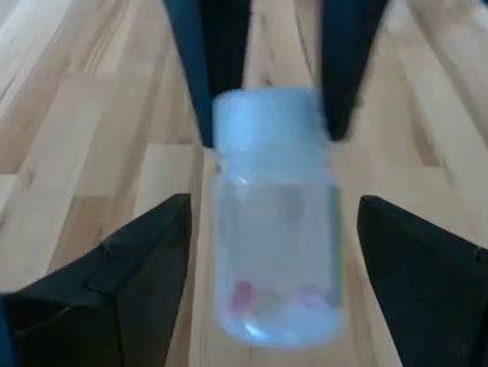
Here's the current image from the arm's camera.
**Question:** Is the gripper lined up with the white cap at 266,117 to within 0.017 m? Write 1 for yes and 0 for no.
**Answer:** 0

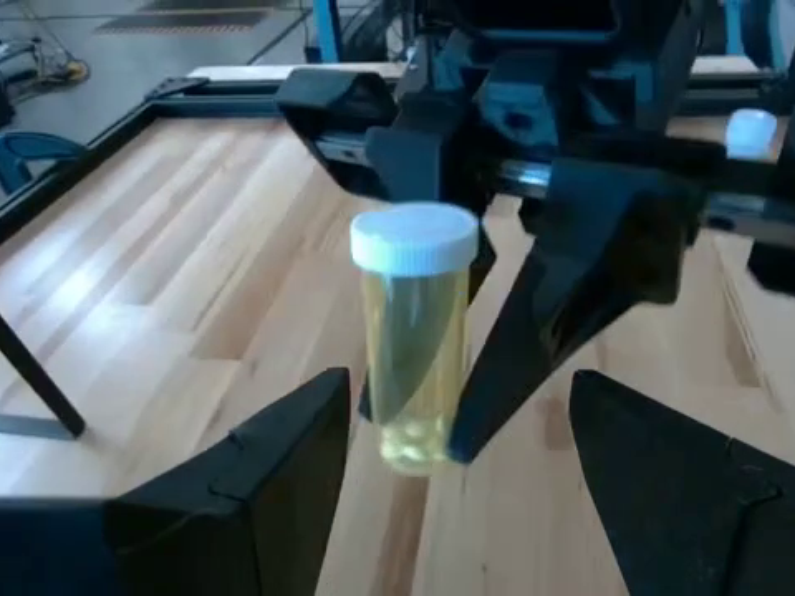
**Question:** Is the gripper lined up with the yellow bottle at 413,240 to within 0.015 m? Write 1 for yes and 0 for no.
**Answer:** 0

